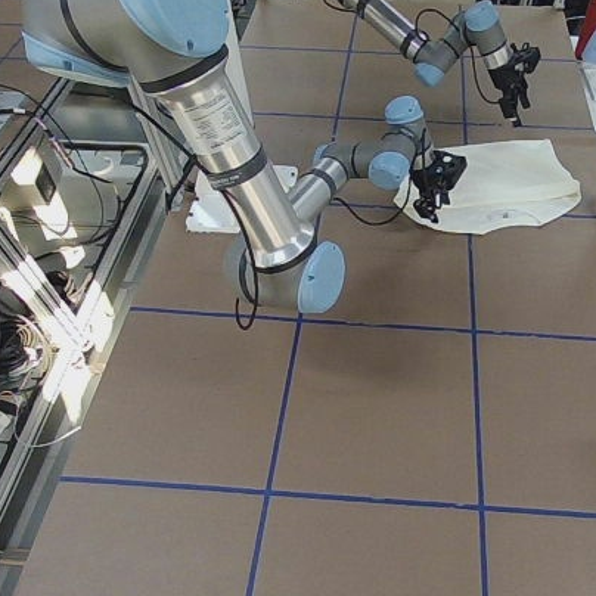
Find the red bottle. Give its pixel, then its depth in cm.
(593, 16), 197.8 cm
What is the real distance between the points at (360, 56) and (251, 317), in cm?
118.7
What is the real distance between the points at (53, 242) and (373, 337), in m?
1.87
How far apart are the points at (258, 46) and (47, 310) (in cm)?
120.1
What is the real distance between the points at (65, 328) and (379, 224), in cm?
134.0
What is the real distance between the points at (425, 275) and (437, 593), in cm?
71.9
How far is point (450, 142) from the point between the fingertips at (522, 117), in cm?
21.5
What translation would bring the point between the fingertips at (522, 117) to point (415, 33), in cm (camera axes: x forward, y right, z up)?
-13.8, -31.9, 16.3
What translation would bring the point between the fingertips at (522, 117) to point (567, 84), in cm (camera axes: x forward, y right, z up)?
26.8, 22.2, 21.8
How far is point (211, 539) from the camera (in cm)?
97.2
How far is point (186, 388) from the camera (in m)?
1.15
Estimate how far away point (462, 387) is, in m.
1.15
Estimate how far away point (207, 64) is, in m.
0.62
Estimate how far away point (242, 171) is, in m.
0.73
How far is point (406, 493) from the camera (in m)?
1.02
